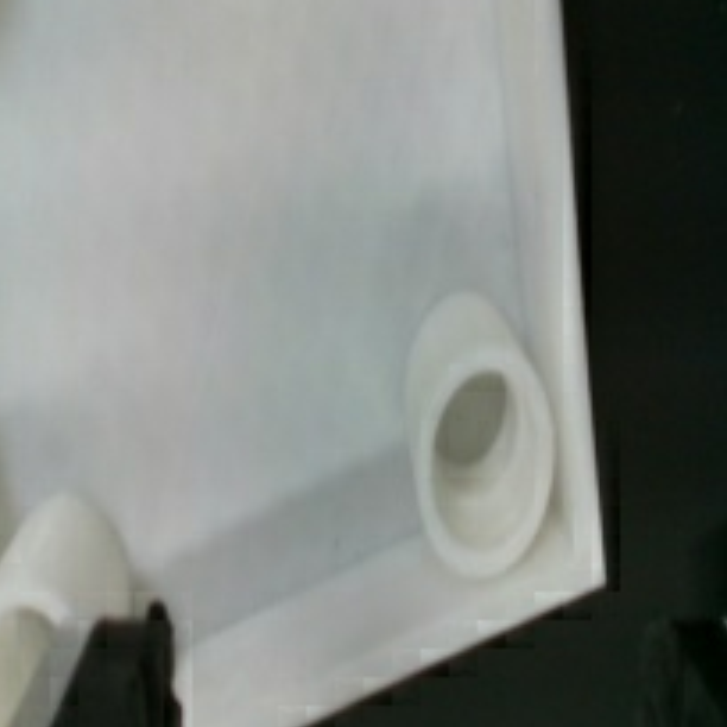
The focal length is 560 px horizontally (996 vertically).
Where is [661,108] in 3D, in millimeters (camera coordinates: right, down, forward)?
(78, -38, 148)

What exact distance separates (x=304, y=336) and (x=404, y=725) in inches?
3.04

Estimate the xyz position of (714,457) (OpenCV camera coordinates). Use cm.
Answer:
(10.4, 1.6, 16.7)

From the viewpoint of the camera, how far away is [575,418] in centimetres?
15.6

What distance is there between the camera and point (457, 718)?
177mm

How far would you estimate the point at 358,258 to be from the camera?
0.15m

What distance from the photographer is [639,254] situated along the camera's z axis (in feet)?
0.51

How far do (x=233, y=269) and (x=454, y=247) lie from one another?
0.06 metres

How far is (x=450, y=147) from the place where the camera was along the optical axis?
0.479ft

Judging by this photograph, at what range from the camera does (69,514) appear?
155 millimetres

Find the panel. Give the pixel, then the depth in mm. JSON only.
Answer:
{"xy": [251, 251], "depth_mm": 148}

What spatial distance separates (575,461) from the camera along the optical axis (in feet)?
0.52

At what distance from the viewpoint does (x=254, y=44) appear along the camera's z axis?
0.457ft

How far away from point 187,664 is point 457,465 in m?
0.09

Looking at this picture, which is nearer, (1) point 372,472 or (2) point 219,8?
(2) point 219,8

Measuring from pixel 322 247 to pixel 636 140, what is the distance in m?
0.09

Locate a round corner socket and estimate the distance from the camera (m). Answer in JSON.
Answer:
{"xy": [486, 447], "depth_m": 0.158}
